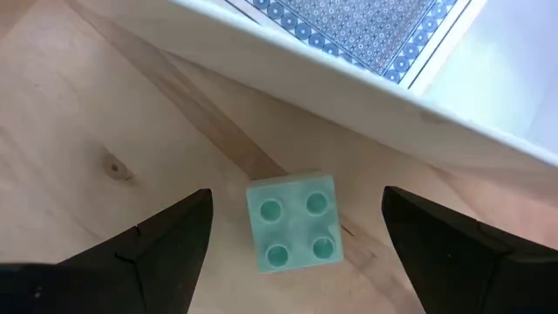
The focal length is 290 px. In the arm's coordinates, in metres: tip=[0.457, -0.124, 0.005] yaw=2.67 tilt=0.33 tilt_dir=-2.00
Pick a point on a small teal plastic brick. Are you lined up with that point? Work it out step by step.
Small teal plastic brick: at (291, 205)
Where the gripper would land: (305, 204)
Gap right in the image ~ -0.006 m
Gap up in the image ~ 0.001 m
Image right, in the arm's axes = (cos(yaw), sin(yaw)) = (cos(2.67), sin(2.67)) = (-0.891, 0.454)
Image up, in the arm's axes = (-sin(yaw), cos(yaw)) = (-0.454, -0.891)
Move = gap right * image right + gap up * image up = -0.006 * (-0.891, 0.454) + 0.001 * (-0.454, -0.891) = (0.005, -0.004) m
New position = tip + move = (0.457, -0.124) + (0.005, -0.004) = (0.462, -0.128) m
Length of the move = sqrt(0.005**2 + (-0.004)**2) = 0.006 m
Lined up (within 0.02 m)? 0.006 < 0.02, so yes
